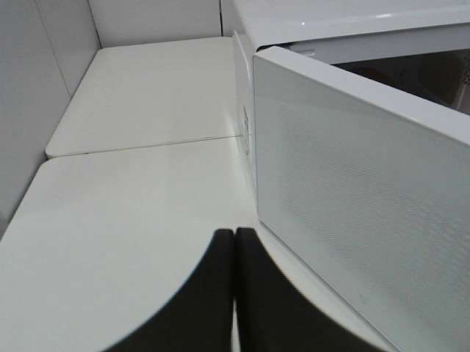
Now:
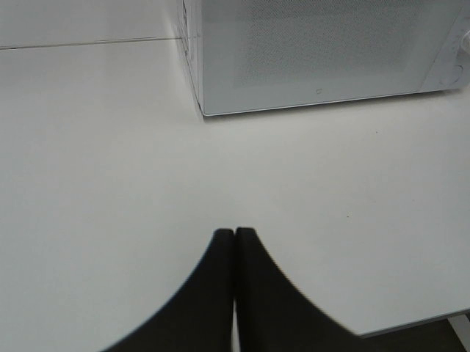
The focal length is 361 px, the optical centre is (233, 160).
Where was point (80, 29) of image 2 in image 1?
[147, 132]
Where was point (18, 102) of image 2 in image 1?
[88, 209]
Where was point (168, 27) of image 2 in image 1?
[229, 125]
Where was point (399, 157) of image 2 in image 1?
out of view
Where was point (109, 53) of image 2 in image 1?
[173, 154]
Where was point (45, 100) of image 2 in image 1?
[112, 207]
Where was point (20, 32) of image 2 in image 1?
[94, 137]
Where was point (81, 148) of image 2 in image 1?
[143, 260]
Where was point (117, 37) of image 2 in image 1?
[181, 138]
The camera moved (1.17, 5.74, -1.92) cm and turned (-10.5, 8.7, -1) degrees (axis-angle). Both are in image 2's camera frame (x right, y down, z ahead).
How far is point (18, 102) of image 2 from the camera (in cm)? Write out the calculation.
In image 1: (88, 209)
Lens distortion: small
Corrected for the turn = (88, 209) rotated by (10.5, -8.7, 1) degrees = (21, 140)
Disparity in y = 140 - 102 = 38 px
Pixels from centre = 140 - 160 = -20 px
Depth = (focal length · move down - pixels from centre · move ahead) / disparity = (361 · 5.74 - (-20) · (-1.92)) / 38 = (2072.14 - 38.4) / 38 = 2033.74 / 38 = 53.5 cm
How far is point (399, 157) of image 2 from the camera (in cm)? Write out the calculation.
In image 1: out of view, so can't triangulate
Depth by eye ≈ 49.2 cm
